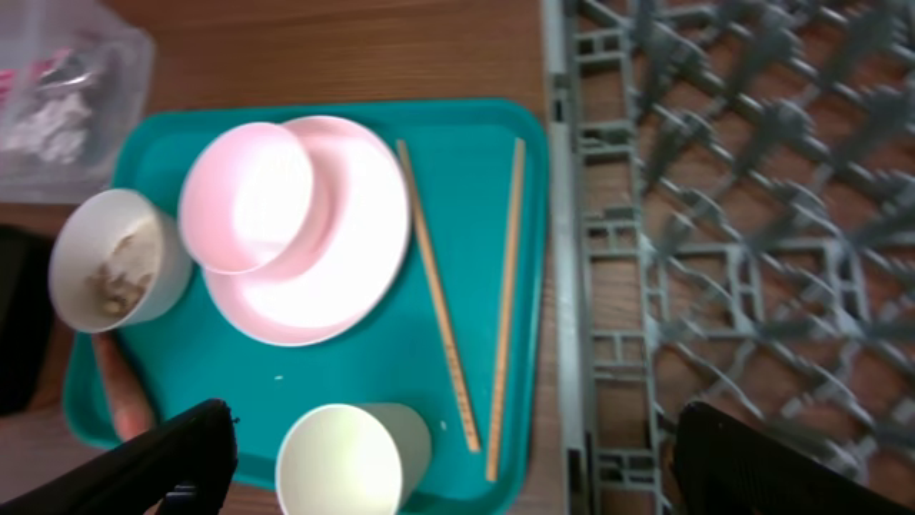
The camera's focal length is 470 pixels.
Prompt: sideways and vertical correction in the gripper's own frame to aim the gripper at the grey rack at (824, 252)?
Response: To line the gripper up with the grey rack at (824, 252) in its own frame, it should move 21.8 cm to the right and 4.0 cm down.

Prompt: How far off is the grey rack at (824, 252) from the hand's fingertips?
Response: Close to 28.3 cm.

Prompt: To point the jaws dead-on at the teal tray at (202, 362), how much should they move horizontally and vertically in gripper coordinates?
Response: Move the gripper 21.5 cm to the left and 17.5 cm down.

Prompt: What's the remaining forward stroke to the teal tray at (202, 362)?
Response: I'd say 24.6 cm.

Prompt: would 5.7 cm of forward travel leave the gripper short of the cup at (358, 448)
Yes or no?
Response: yes

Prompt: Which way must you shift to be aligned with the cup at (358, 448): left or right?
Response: Left, that's it.

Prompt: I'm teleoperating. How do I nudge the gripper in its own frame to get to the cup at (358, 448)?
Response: Using the gripper's own axes, the move from the fingertips to the cup at (358, 448) is 5.6 cm to the left, 14.2 cm down and 12.6 cm forward.

